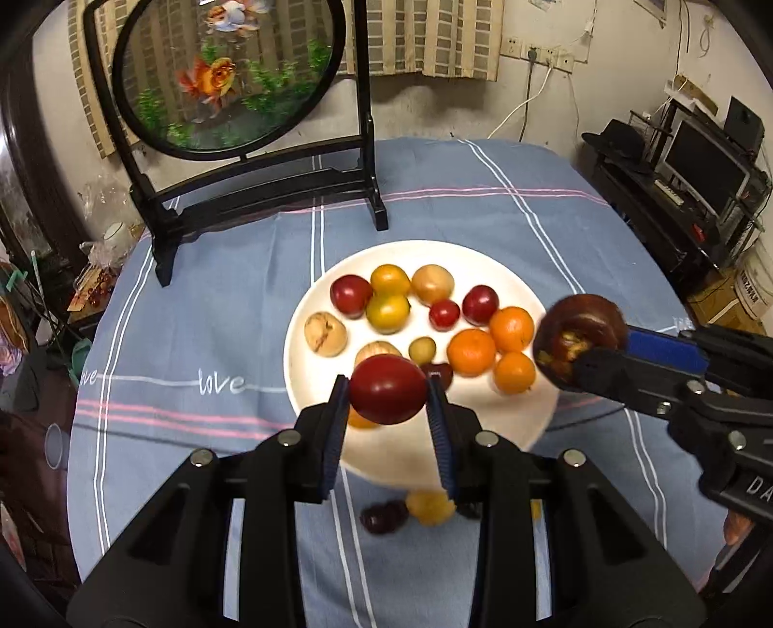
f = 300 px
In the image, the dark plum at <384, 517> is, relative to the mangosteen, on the left.
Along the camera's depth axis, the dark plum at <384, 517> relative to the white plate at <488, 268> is closer.
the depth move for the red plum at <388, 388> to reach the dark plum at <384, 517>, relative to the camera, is farther
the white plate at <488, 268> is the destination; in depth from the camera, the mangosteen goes farther
